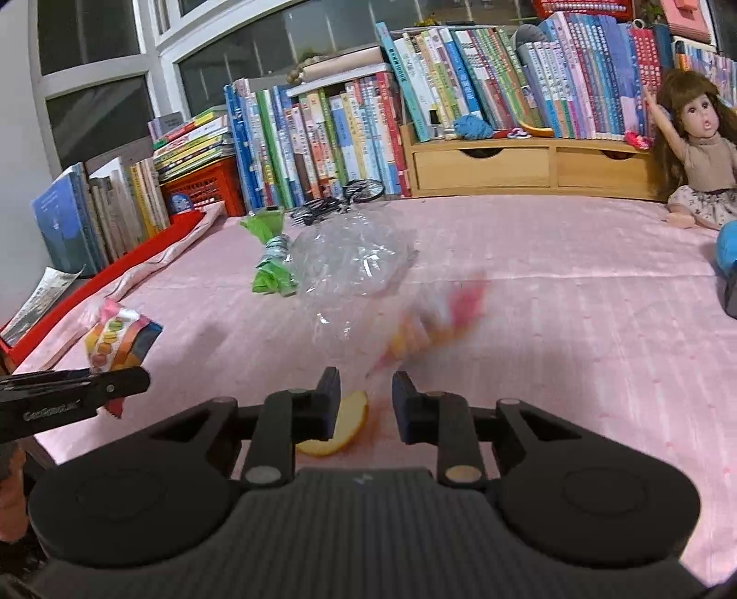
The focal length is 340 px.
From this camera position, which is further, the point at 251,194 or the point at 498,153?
the point at 251,194

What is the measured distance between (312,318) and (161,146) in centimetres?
70.4

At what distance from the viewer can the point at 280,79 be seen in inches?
23.78

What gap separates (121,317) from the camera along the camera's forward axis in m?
0.213

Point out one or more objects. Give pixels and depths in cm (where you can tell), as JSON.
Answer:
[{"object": "small toy bicycle", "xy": [341, 203], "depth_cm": 52.1}, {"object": "macaron wrapper", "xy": [115, 337], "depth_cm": 20.4}, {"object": "yellow fruit slice", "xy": [336, 433]}]

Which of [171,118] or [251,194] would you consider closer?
[251,194]

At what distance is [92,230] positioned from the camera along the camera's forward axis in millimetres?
502

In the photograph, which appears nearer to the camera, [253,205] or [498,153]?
[498,153]

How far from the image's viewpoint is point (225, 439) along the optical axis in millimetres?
72

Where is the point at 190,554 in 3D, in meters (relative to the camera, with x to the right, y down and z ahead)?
(-0.025, 0.037, 0.034)

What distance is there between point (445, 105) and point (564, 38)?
0.259 meters

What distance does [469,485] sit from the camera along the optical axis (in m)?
0.054

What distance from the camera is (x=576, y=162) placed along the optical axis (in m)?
0.455

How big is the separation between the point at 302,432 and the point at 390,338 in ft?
0.580

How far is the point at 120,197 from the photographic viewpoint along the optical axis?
1.938ft

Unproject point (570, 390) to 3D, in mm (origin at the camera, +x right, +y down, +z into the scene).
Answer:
(128, 60, 179)

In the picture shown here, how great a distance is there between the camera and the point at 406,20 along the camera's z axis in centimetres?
63.9

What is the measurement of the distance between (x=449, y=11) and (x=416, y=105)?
0.361 m
